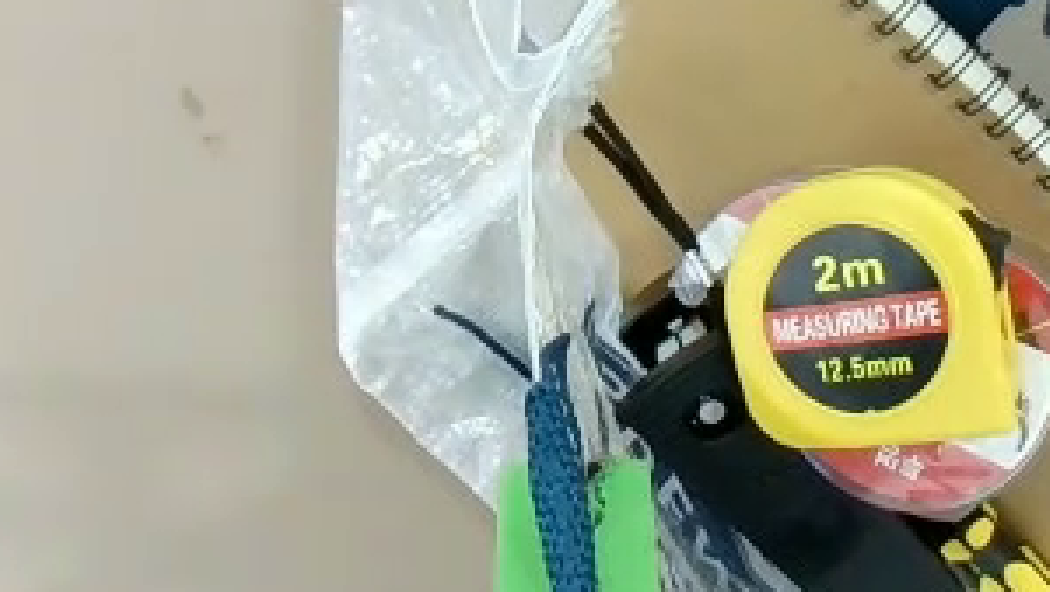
- width across the yellow tape measure located at (x=869, y=317) (meters): 0.050
